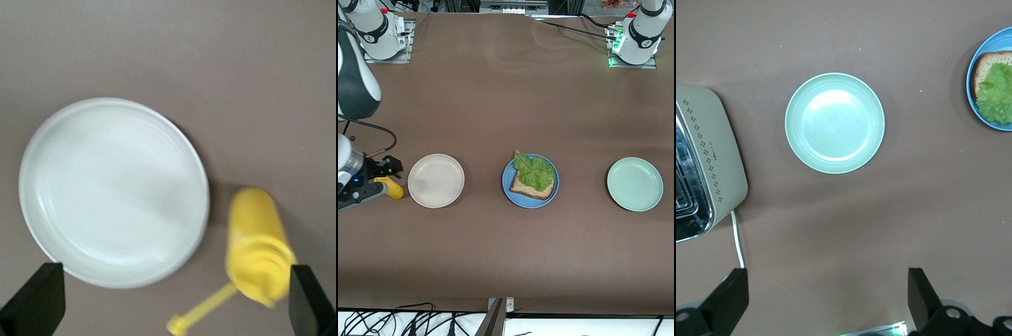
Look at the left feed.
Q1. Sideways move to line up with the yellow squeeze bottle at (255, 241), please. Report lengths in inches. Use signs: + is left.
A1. -1.9

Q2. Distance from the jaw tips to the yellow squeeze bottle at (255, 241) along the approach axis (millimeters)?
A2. 105

